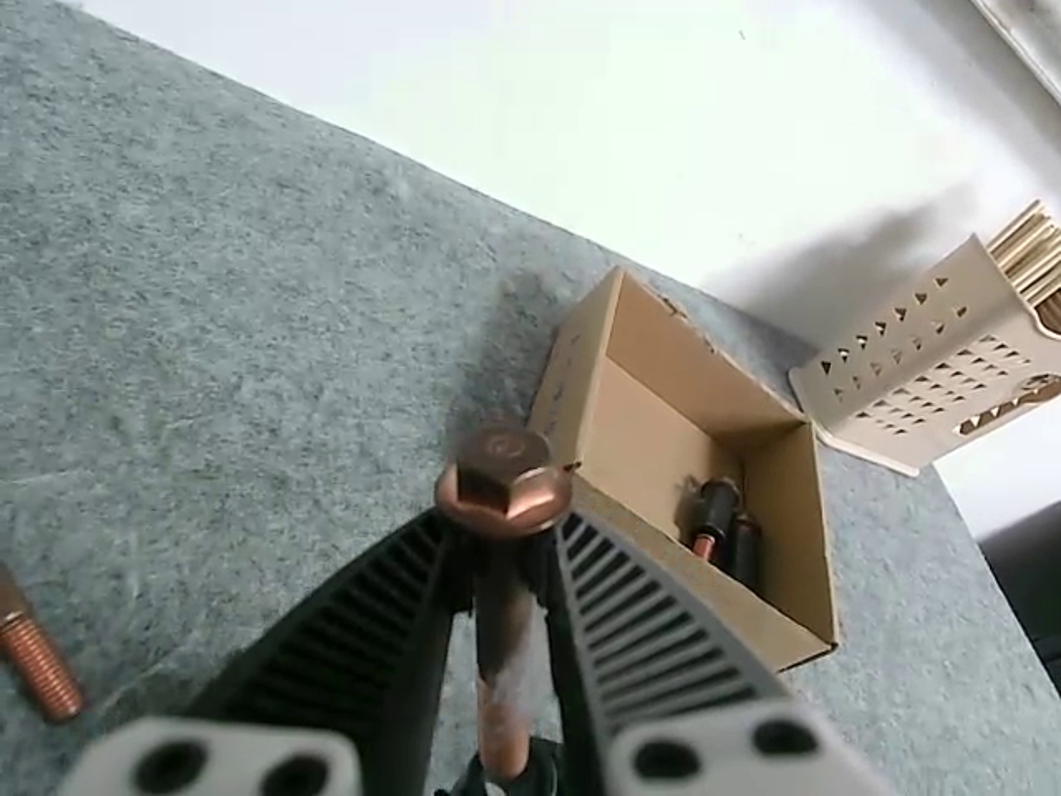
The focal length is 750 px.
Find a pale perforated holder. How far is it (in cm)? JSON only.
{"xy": [952, 357], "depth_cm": 48.6}
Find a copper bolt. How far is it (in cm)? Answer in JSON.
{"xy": [27, 647], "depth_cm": 18.6}
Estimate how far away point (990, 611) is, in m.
0.558
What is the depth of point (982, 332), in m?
0.471
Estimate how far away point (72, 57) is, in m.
0.315
